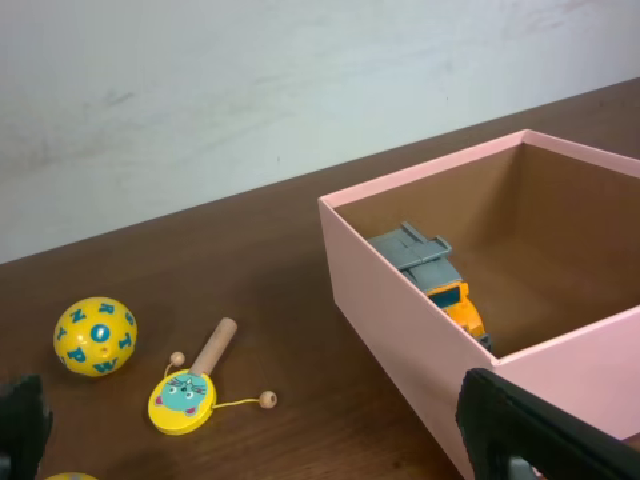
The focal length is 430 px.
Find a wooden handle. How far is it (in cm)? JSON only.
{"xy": [212, 351], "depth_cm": 34.2}
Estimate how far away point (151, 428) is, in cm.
30.6
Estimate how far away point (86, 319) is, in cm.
33.1
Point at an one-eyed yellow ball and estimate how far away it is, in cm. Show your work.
Location: (98, 326)
Endpoints: (68, 309), (123, 363)
Span in pixels = √((123 - 68)² + (363 - 309)²) = 77 px
Physical span ≈ 6.1 cm
Depth = focal length · physical span / span in pixels = 430 · 6.1 / 77 = 34.1 cm
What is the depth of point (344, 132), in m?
0.622
